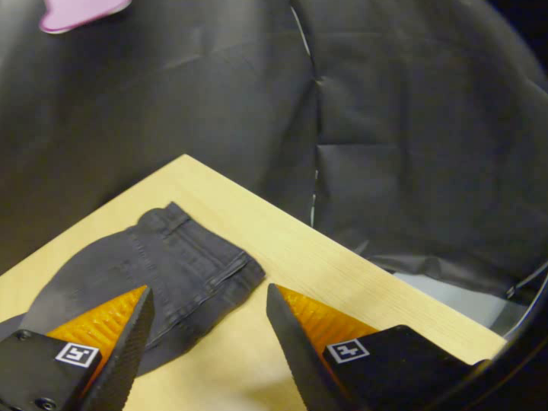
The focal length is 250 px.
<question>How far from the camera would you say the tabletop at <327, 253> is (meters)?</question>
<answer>0.234</answer>
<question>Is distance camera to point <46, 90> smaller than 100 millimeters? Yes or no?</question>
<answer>no</answer>
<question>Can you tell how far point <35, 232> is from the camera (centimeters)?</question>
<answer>31.5</answer>
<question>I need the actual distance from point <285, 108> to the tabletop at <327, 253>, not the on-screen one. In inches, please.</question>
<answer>16.4</answer>
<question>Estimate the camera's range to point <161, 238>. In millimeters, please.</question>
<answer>276</answer>
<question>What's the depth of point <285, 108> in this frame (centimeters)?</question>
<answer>52.3</answer>
